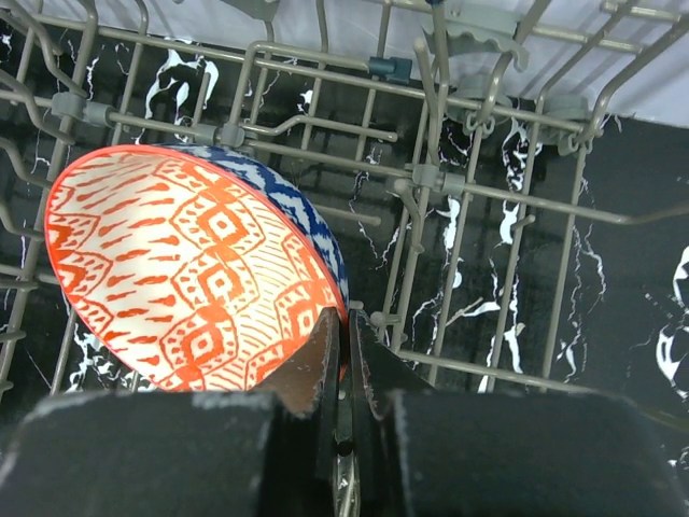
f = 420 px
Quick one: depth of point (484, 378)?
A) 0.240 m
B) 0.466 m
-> A
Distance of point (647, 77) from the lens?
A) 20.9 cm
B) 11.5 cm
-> A
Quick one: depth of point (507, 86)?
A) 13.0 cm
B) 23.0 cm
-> B
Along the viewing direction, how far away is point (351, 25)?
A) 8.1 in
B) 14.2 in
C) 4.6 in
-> A
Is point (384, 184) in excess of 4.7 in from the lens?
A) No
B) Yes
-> B
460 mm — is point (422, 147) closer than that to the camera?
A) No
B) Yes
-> B
